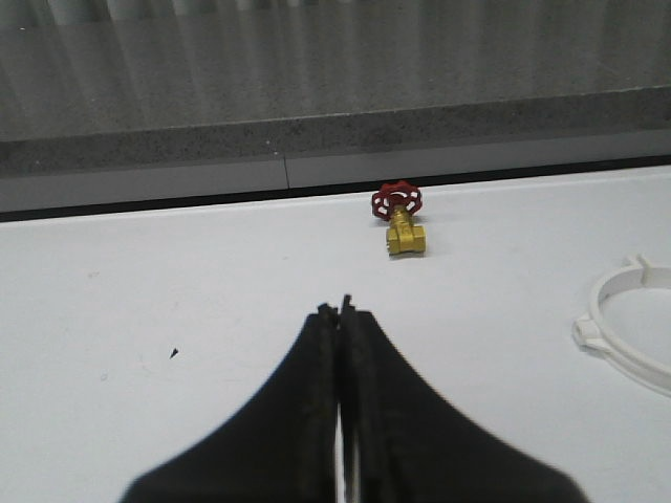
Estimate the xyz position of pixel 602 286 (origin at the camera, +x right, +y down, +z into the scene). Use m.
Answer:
(0.206, 0.045, 0.402)

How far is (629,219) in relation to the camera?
0.503 m

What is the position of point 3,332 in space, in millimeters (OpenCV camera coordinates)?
(-282, 89, 439)

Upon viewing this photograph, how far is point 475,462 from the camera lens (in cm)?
6.4

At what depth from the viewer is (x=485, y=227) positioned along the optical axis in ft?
1.681

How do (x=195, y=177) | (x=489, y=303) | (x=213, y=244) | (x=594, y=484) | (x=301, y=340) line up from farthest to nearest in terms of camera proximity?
(x=195, y=177) → (x=213, y=244) → (x=489, y=303) → (x=594, y=484) → (x=301, y=340)

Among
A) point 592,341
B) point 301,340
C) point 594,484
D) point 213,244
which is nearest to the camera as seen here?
point 301,340

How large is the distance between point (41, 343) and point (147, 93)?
0.345 metres

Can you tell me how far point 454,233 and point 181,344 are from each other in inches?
10.75

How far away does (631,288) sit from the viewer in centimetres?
42.2

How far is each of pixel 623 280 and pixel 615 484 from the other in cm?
17.9

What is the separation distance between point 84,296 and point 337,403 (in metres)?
0.446

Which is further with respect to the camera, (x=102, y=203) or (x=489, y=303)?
(x=102, y=203)

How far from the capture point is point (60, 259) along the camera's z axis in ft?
1.731

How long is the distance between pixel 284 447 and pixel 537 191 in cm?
54.5

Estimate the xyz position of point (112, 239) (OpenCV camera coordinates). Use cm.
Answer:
(-23.8, 1.2, 55.0)

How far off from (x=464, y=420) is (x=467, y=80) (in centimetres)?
57.5

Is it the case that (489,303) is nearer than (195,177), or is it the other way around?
(489,303)

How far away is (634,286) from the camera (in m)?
0.422

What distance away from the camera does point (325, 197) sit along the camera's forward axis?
0.588 metres

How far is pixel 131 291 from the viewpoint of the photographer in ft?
1.550

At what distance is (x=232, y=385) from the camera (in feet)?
1.218

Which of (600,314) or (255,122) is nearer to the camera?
(600,314)
